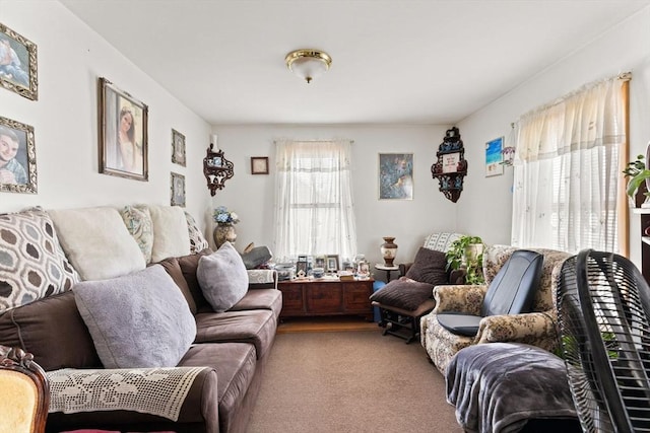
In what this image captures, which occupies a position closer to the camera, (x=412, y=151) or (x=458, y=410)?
(x=458, y=410)

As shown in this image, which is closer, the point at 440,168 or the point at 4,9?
the point at 4,9

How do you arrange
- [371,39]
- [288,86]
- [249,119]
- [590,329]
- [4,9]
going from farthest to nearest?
[249,119] > [288,86] > [371,39] > [4,9] > [590,329]

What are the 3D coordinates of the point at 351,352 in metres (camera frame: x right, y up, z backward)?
(0.25, -1.25, -2.85)

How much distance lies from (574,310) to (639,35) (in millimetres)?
2114

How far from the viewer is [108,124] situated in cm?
202

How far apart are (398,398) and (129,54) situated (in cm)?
307

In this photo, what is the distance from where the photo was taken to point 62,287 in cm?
138

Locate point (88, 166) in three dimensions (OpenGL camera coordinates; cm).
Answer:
(-145, 30, -190)

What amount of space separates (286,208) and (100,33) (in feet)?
8.19

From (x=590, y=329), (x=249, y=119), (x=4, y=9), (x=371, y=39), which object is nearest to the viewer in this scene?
(x=590, y=329)

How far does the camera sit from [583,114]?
6.75 feet

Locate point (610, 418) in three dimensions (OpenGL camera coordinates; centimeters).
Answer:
(47, -33, -51)

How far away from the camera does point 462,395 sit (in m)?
1.66

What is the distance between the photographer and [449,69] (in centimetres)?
250

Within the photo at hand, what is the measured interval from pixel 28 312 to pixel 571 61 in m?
3.45

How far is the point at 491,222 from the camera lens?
336cm

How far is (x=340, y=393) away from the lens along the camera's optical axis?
2193 mm

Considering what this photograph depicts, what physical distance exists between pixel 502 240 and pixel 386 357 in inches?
65.0

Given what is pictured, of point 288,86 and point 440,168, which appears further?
point 440,168

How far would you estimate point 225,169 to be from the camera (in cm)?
400

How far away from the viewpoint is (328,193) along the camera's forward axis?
160 inches

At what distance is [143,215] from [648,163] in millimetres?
2856
